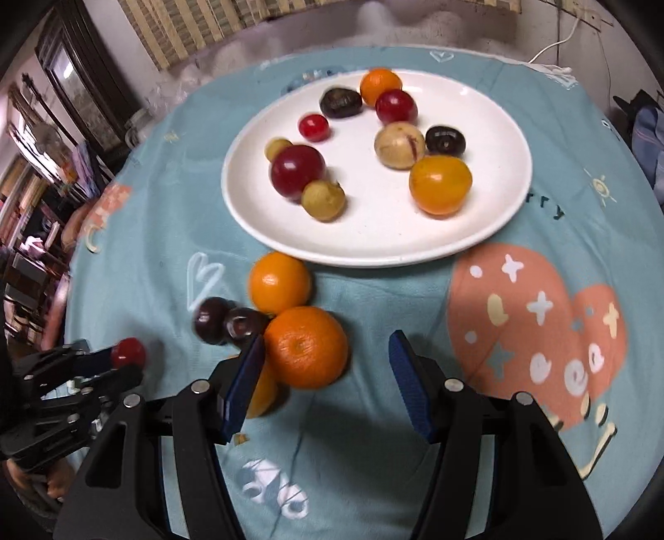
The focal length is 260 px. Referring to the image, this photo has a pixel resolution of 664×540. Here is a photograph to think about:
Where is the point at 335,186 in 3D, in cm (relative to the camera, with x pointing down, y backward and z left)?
(-5.5, -16.0, -0.4)

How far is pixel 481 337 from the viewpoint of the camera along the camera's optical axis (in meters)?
0.121

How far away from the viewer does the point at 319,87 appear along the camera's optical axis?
0.237 m

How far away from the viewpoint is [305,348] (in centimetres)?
11.7

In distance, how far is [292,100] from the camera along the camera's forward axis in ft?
0.777

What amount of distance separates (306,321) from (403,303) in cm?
5.7

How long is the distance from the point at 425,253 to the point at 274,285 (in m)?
0.081

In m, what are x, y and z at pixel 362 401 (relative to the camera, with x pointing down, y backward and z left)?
(0.070, -0.124, -0.018)

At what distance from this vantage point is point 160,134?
373 mm

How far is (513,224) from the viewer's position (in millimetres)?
142

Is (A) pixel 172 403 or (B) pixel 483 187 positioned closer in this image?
(A) pixel 172 403

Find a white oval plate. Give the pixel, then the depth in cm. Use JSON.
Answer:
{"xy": [373, 245], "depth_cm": 15.6}

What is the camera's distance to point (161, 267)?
21.1cm

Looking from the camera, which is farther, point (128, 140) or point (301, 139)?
point (128, 140)

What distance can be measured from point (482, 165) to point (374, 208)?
9.8cm

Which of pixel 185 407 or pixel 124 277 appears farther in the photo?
pixel 124 277

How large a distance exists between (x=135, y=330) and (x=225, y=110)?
1.134ft

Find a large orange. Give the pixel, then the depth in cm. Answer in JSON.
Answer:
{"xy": [306, 347], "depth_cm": 11.7}

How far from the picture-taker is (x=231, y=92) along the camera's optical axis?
14.59 inches
